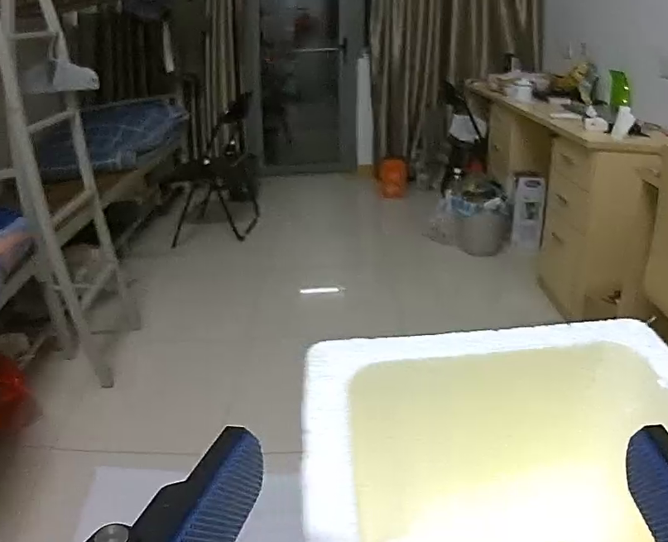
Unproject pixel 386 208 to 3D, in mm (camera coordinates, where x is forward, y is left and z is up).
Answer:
(3068, -311, 380)

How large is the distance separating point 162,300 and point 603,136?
6.204 ft

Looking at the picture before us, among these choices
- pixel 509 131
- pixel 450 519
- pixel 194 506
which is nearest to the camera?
pixel 194 506

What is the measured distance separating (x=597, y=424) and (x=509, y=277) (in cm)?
205.3

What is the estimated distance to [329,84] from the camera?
3.533 metres

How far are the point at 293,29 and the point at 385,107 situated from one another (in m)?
0.900

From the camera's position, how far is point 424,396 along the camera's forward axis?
22.6cm

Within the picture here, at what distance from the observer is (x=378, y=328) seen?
6.224 ft

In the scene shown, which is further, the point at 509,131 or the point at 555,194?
the point at 509,131

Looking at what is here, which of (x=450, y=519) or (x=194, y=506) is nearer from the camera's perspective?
(x=194, y=506)

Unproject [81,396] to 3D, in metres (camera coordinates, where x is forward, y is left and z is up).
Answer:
(1.594, 0.903, -0.417)

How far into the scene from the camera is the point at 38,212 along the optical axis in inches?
53.75

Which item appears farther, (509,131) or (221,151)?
(221,151)

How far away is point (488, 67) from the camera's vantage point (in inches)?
127.82

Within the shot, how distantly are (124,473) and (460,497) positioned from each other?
267mm

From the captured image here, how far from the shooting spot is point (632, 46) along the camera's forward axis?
1.970 meters

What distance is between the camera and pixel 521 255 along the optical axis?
238.2cm

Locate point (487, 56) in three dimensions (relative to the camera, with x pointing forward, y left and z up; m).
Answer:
(3.215, -1.012, 1.510)

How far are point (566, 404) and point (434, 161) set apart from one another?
3.061 m

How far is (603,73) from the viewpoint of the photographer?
230.7 centimetres

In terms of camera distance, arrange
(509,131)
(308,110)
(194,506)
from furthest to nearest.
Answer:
1. (308,110)
2. (509,131)
3. (194,506)

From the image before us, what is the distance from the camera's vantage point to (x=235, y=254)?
256.8 centimetres

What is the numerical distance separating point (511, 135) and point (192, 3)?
216.8cm
